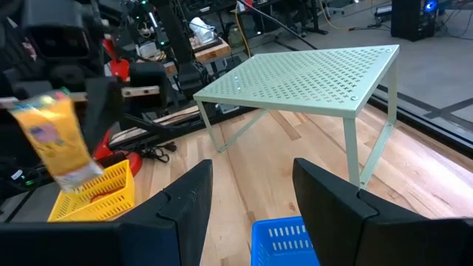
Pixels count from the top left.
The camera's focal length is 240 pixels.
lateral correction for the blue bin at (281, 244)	Right.
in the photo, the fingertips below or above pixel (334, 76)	Below.
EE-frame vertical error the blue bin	194 mm down.
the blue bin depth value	316 mm.
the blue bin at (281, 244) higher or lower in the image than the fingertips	Lower.
